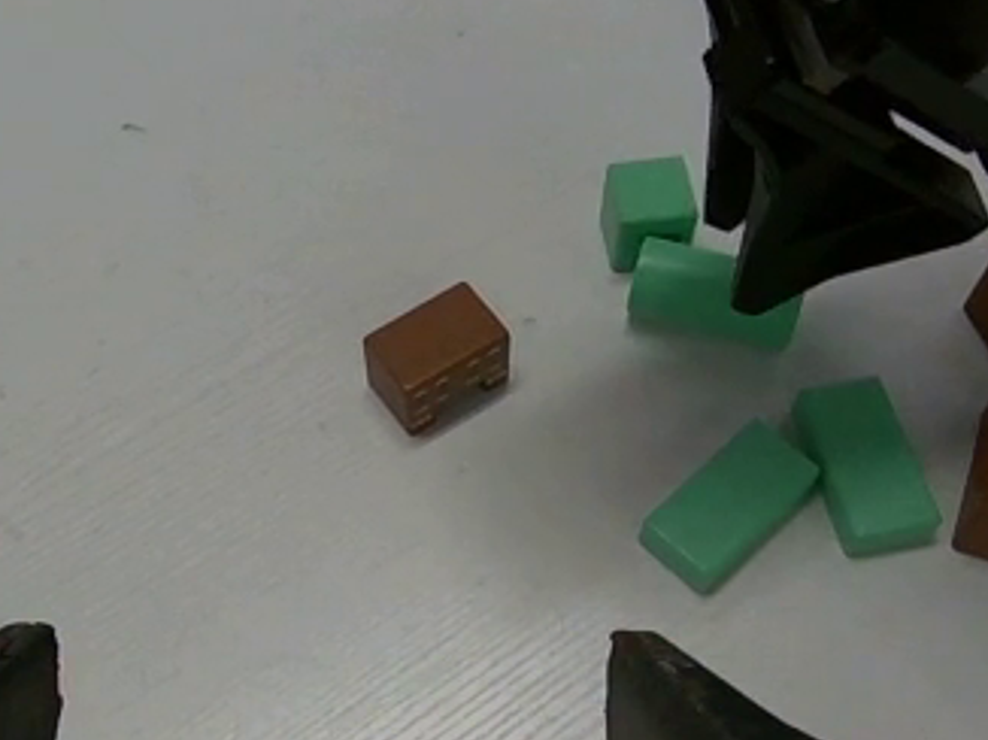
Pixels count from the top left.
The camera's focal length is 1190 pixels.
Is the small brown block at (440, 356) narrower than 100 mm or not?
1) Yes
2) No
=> 1
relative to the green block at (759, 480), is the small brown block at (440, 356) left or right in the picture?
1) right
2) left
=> 2
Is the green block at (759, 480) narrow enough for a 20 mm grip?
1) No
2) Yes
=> 1
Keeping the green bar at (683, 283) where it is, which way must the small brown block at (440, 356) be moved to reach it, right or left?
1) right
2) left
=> 1
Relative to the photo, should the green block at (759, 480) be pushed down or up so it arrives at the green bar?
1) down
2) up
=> 2
